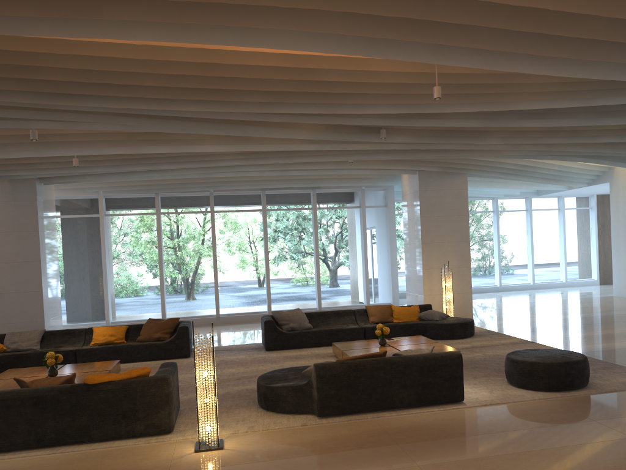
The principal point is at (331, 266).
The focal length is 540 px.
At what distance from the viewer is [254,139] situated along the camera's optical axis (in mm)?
8886

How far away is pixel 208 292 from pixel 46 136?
688 cm

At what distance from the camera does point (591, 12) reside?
4.79m

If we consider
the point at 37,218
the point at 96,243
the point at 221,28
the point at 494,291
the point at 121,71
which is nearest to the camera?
the point at 221,28

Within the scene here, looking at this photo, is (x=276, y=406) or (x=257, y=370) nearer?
(x=276, y=406)

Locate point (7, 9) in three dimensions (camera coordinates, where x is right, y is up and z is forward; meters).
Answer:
(-2.35, 1.85, 3.92)

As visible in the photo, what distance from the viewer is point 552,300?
16.4 meters

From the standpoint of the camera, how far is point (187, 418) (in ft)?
19.5

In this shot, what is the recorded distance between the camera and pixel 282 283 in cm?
1492

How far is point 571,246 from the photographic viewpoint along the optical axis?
21.0 m

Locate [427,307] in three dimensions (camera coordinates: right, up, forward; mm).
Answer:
(1988, -854, 11247)

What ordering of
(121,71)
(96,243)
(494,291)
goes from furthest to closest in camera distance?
(494,291), (96,243), (121,71)

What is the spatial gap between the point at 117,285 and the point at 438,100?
1031cm

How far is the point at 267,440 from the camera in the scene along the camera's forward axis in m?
5.16

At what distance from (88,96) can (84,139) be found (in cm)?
264

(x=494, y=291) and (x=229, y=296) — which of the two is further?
(x=494, y=291)

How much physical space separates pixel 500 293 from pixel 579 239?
4364 mm

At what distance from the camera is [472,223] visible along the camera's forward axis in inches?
794

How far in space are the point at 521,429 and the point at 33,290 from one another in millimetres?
10081

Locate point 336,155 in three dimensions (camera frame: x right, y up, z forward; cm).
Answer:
(9, 207, 1017)

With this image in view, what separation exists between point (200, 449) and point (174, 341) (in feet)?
15.9

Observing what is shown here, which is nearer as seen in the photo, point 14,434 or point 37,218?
point 14,434

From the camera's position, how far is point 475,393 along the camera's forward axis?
6.40m
